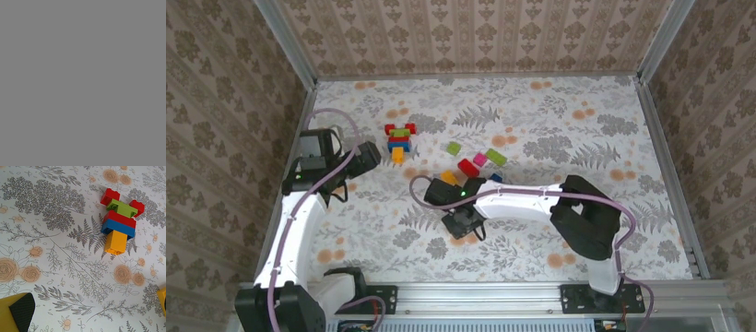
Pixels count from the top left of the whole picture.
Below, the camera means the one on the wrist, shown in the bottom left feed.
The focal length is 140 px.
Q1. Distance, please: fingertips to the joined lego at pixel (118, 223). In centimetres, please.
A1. Measured at the fingertips, my distance to the joined lego at pixel (118, 223) is 19.9cm.

